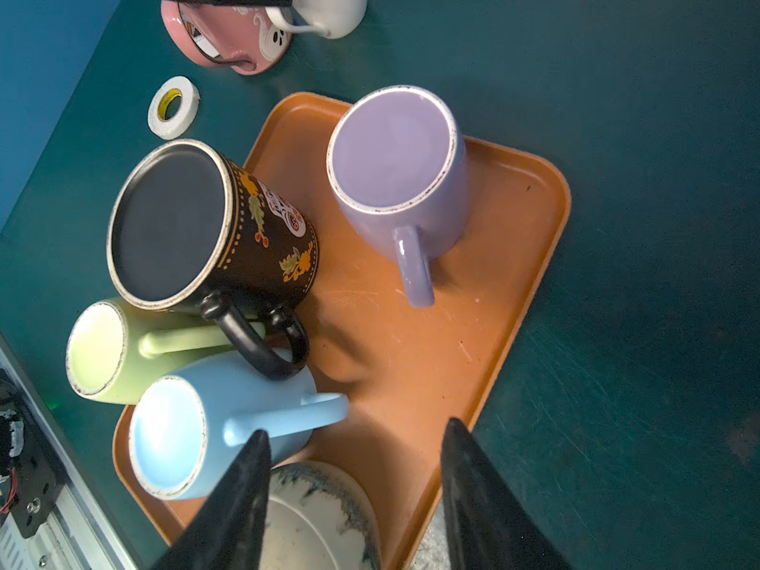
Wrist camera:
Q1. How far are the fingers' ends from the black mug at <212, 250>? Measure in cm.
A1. 12.7 cm

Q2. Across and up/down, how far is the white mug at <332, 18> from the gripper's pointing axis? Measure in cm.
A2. Left by 0.9 cm, up by 14.8 cm

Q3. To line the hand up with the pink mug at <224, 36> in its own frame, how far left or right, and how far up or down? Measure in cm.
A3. Left by 10.8 cm, up by 13.3 cm

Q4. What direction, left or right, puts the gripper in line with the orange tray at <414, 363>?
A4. Right

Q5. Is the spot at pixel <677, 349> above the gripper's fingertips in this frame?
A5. Yes

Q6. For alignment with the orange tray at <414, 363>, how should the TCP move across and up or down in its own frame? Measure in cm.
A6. Right by 5.5 cm, down by 7.6 cm

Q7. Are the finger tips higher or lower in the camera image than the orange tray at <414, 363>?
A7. Lower

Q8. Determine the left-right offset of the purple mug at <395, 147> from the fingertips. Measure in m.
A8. Right by 0.030 m

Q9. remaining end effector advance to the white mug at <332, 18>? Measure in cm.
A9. 30.1 cm

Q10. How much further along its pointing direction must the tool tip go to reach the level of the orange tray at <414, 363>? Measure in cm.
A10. 11.8 cm

